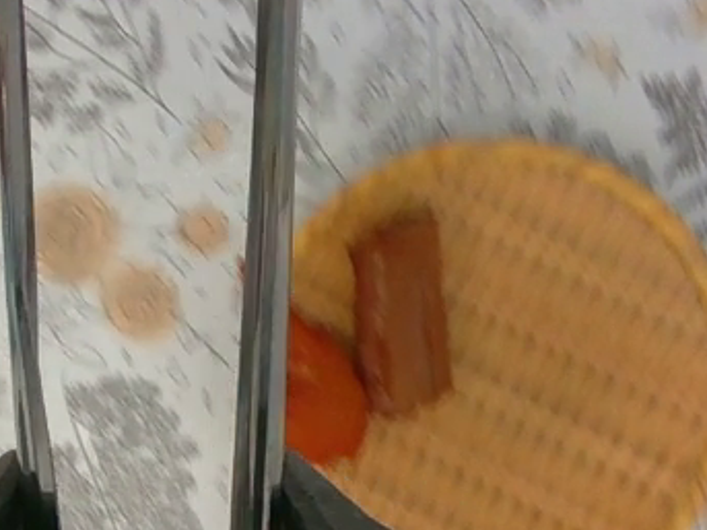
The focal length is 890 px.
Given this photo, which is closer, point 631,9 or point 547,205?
point 547,205

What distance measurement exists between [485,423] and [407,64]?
143 mm

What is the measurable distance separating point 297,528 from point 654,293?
0.890ft

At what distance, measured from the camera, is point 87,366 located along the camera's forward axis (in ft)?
1.137

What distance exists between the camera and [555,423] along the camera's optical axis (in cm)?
35.6

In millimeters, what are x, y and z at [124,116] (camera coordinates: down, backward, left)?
(-60, -357, 92)

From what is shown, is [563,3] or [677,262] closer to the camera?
[677,262]

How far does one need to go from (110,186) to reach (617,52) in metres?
0.203

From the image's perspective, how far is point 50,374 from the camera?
34.4 cm

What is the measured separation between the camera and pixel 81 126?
1.163 feet

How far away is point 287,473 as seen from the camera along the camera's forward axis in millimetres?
130

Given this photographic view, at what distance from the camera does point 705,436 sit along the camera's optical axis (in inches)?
13.79

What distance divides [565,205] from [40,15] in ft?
0.715

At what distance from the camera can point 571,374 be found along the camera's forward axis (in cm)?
35.8

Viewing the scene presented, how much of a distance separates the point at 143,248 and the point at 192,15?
0.095 metres

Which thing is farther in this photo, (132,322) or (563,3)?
(563,3)

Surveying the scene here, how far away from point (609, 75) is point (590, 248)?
7.1 cm

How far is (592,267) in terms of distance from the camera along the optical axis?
357mm

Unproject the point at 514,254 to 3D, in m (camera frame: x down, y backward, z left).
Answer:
(-0.003, -0.357, -0.058)

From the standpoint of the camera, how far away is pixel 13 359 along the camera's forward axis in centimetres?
34.1

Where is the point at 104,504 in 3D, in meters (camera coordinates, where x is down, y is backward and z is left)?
(0.096, -0.342, 0.100)
